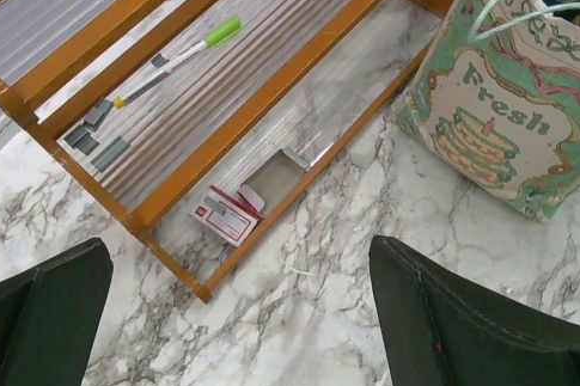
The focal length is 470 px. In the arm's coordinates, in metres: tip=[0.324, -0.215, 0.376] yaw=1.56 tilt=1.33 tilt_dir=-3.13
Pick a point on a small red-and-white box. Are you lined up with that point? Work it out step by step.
Small red-and-white box: at (231, 215)
Going straight down, the gripper lands at: (279, 362)
Error right in the picture: about -0.047 m
Error up in the picture: about 0.150 m
Picture right, in the arm's axes = (cos(yaw), sin(yaw)) = (cos(1.56), sin(1.56)) = (0.011, 1.000)
Picture up, in the arm's axes = (-sin(yaw), cos(yaw)) = (-1.000, 0.011)
Move = error right * picture right + error up * picture up = -0.047 * (0.011, 1.000) + 0.150 * (-1.000, 0.011) = (-0.151, -0.045) m
Goal = tip + move = (0.324, -0.215) + (-0.151, -0.045) = (0.173, -0.260) m
Length of the move = sqrt((-0.151)^2 + (-0.045)^2) = 0.158 m
Lined up (within 0.02 m)? 0.158 >= 0.02, so no
